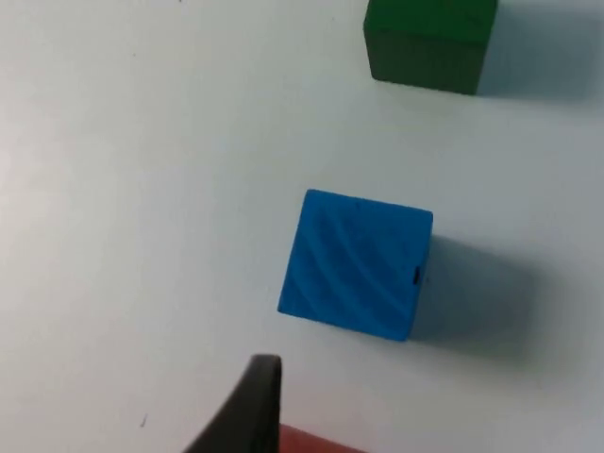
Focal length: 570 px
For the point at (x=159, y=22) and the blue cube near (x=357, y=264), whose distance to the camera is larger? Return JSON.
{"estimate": "point at (x=159, y=22)"}
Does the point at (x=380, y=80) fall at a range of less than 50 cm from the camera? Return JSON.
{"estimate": true}
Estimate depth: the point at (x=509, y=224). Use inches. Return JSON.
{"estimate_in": 10.1}
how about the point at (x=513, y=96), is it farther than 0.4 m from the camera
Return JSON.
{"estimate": false}
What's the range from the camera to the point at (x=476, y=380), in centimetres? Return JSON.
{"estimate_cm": 24.7}
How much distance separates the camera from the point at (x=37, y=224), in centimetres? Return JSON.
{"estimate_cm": 30.1}
